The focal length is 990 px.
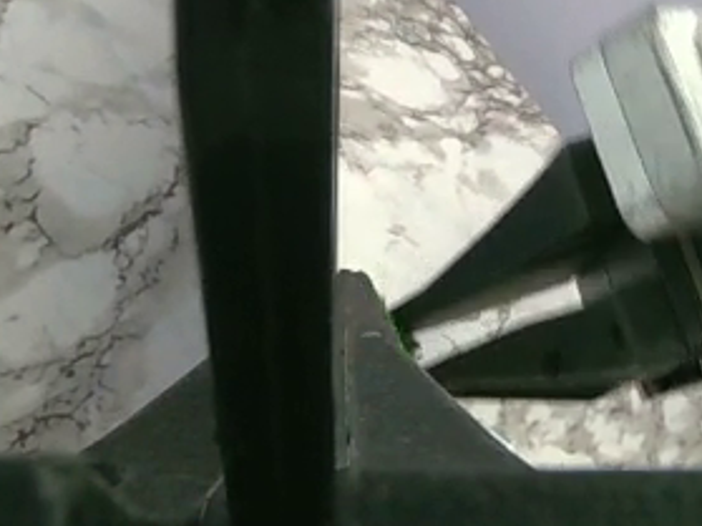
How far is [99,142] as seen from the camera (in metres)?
0.36

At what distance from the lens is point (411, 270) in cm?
45.2

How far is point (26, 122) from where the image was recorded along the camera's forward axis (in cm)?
33.9

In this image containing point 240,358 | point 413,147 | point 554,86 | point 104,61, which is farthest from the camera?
point 554,86

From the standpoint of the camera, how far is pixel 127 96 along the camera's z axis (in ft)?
1.26

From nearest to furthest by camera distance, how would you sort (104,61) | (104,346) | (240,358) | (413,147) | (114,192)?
(240,358)
(104,346)
(114,192)
(104,61)
(413,147)

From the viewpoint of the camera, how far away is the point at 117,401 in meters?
0.30

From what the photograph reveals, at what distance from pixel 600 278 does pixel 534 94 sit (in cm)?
45.6

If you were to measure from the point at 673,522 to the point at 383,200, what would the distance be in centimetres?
43.5

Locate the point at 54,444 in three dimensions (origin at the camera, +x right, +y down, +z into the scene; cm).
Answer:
(-8.3, 5.0, 28.1)

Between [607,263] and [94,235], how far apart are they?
0.17m

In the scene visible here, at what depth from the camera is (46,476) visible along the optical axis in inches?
1.38

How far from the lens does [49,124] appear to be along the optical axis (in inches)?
13.62

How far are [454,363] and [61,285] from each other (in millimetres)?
124

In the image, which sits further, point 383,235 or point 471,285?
point 383,235

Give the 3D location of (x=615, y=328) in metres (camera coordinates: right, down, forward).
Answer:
(0.065, 0.016, 0.243)

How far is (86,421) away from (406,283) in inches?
7.32

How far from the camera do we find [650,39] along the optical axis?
184 millimetres

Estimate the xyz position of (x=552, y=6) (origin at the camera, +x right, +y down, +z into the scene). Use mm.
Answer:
(142, -181, 678)

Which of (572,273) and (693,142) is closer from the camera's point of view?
(693,142)

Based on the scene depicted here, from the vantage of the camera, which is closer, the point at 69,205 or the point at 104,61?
the point at 69,205

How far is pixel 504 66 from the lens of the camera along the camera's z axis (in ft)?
2.19
